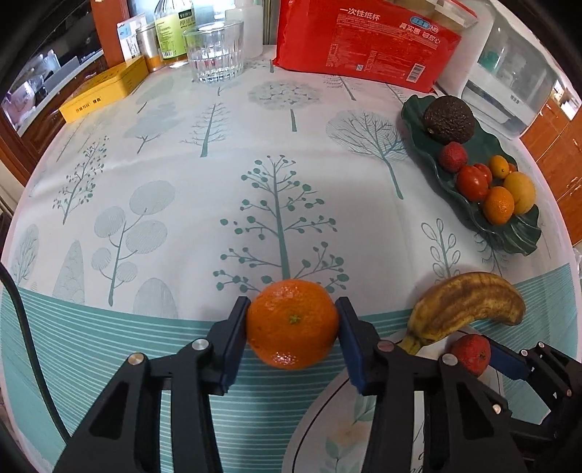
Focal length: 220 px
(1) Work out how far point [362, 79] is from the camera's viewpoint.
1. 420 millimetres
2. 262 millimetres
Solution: 2. 262 millimetres
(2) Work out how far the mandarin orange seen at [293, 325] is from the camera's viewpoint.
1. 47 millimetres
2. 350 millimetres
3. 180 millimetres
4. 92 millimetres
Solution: 4. 92 millimetres
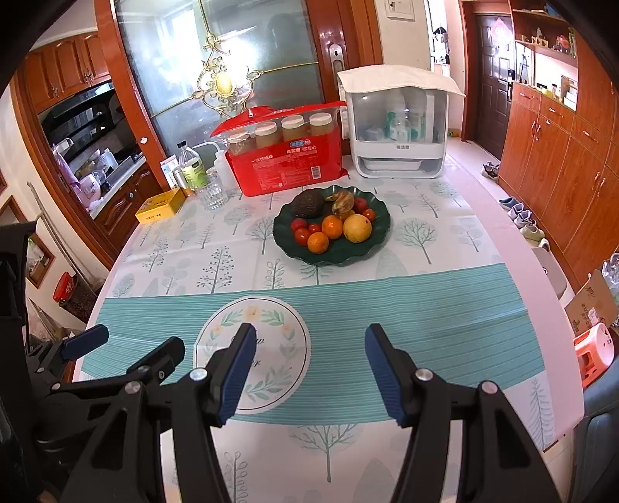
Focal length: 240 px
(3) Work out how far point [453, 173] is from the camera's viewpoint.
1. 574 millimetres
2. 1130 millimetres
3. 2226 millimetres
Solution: 1. 574 millimetres
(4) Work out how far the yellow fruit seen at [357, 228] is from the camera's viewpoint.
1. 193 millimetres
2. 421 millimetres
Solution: 2. 421 millimetres
